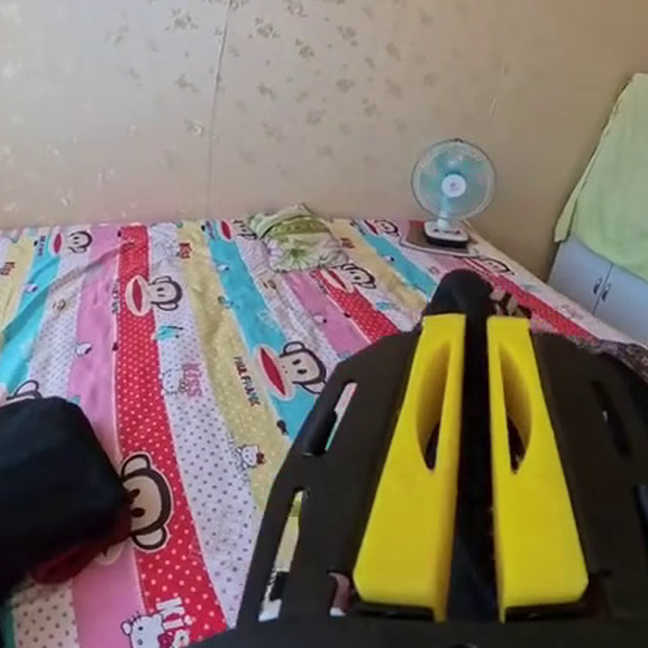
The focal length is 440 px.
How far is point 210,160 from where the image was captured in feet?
6.596

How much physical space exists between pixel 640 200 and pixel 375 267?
6.048ft

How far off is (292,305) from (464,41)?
1.688 metres

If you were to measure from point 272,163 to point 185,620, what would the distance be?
75.33 inches

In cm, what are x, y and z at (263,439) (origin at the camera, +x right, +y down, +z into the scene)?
(-14.4, 25.1, 98.6)

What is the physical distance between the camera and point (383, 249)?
6.774 feet

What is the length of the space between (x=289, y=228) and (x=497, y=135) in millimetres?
1368

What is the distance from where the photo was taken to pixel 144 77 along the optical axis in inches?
68.84

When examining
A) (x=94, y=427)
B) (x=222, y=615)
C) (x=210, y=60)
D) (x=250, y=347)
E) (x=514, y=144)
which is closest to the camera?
(x=222, y=615)

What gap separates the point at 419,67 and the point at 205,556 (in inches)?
88.07

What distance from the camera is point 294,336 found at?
1.361 meters

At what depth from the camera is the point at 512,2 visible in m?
1.905

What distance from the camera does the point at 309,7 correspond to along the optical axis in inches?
69.47

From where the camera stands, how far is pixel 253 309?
1.489m

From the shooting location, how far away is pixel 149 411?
1031mm

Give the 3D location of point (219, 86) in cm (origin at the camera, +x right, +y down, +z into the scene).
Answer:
(-53.2, -103.3, 185.9)

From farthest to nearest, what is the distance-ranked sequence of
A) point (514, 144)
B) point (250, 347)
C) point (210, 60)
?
point (514, 144) > point (210, 60) > point (250, 347)

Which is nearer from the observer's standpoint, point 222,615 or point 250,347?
point 222,615

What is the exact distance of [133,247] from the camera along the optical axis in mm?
1823

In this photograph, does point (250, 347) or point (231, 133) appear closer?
point (250, 347)

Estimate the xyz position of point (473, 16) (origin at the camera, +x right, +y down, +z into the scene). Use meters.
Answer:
(0.661, -1.646, 1.916)

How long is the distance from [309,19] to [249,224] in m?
0.987
